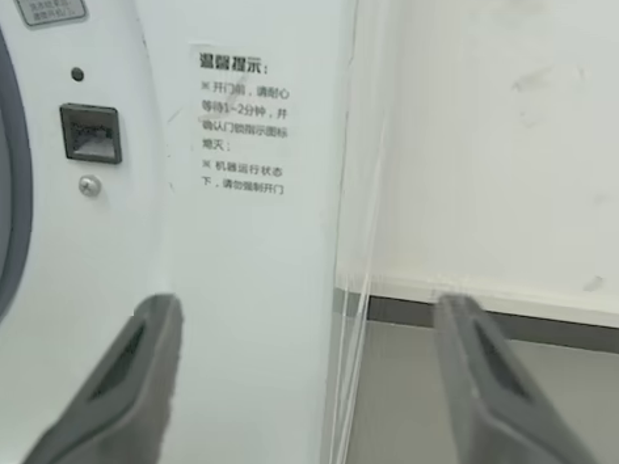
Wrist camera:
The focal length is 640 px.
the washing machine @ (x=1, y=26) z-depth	23.5 centimeters
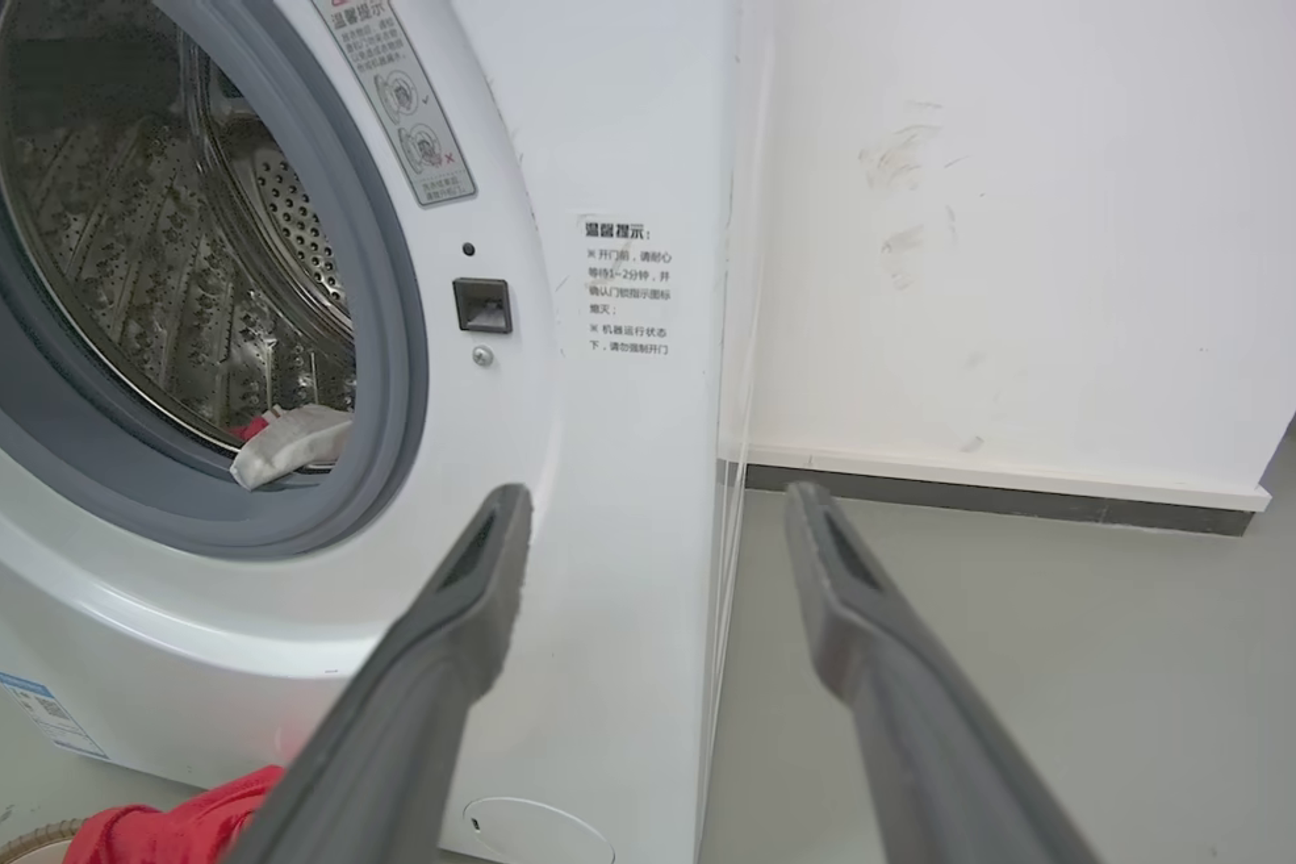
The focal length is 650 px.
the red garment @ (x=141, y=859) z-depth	40.4 centimeters
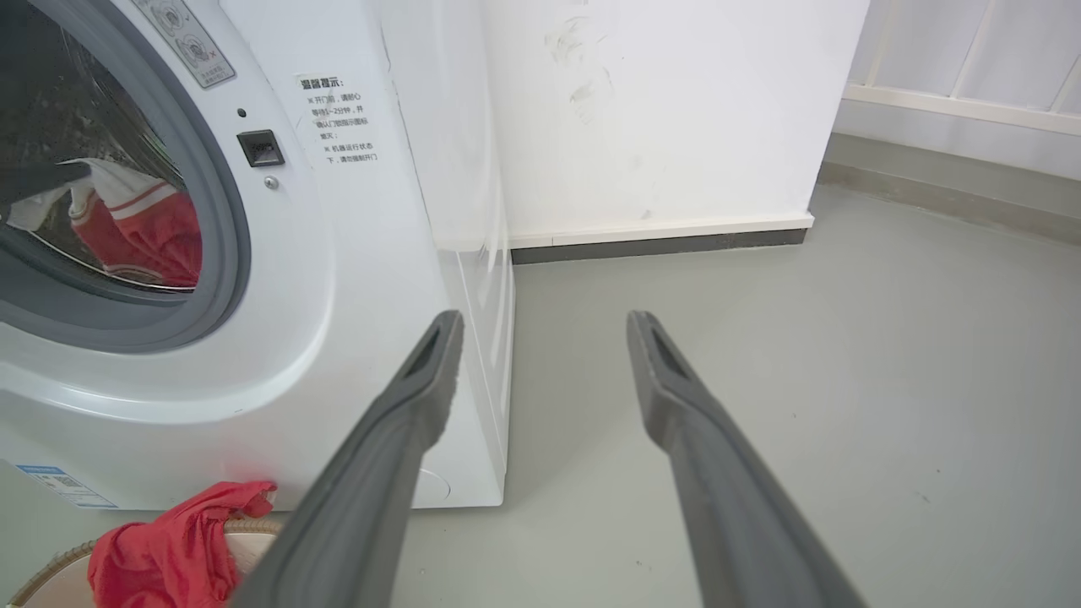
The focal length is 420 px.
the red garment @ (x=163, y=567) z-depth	39.2 centimeters
